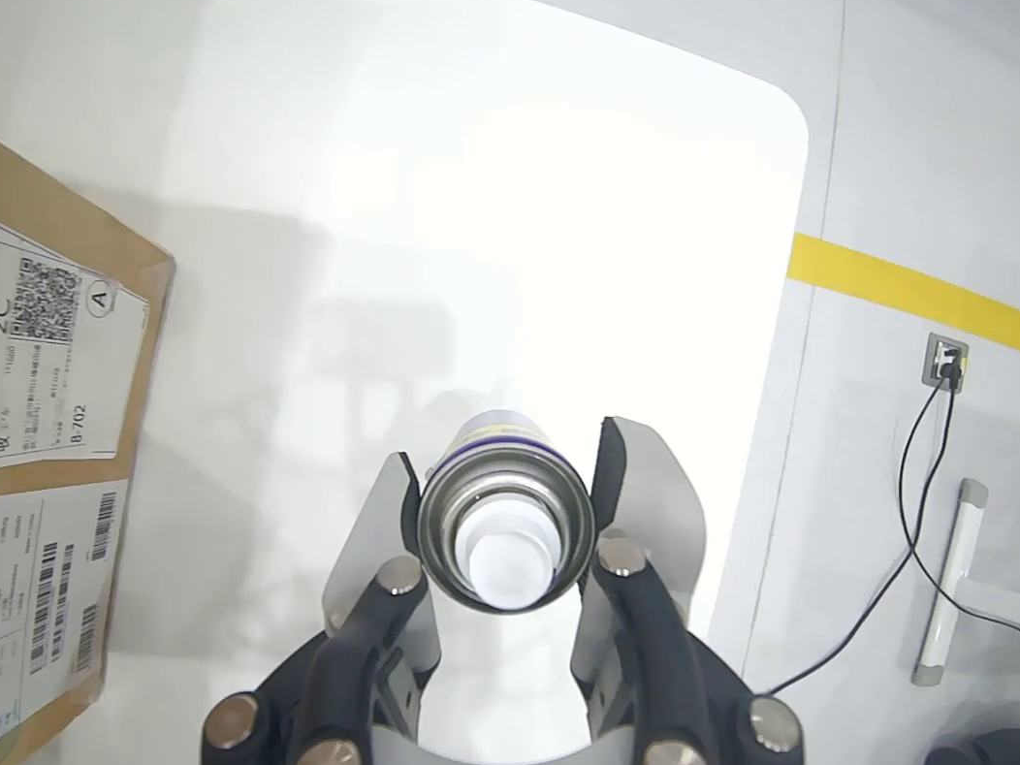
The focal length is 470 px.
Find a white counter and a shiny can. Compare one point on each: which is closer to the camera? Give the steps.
White counter: pixel (499, 214), depth ~ 24.6 cm
Shiny can: pixel (499, 491), depth ~ 9.9 cm
Depths: 9.9 < 24.6
Answer: shiny can
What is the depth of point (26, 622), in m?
0.174
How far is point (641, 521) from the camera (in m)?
0.098
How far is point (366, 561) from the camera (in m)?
0.099
